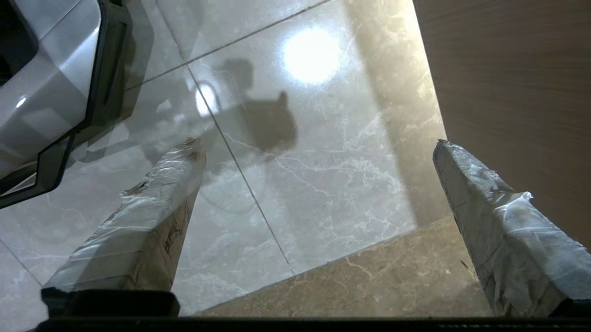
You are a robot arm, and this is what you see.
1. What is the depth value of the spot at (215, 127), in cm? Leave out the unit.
63.9
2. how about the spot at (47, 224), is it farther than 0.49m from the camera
yes
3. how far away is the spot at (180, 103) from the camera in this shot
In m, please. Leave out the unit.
0.619
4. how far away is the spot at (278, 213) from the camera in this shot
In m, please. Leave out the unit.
0.718
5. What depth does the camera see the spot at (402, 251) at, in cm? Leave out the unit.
70.8
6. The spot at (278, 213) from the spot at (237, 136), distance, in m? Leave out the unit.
0.210
